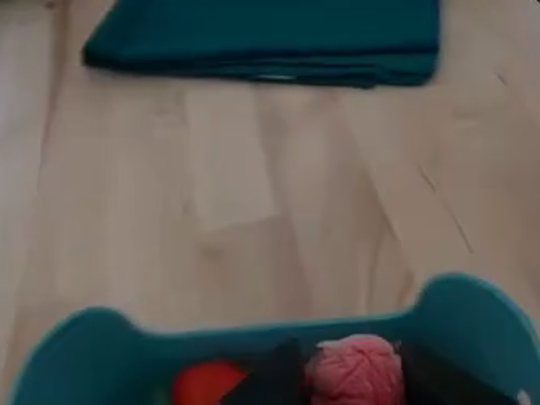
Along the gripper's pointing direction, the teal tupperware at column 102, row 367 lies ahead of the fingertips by 6.3 cm.
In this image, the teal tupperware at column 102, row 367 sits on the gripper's left.
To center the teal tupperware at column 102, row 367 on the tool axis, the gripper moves 8.0 cm left and 3.5 cm down.
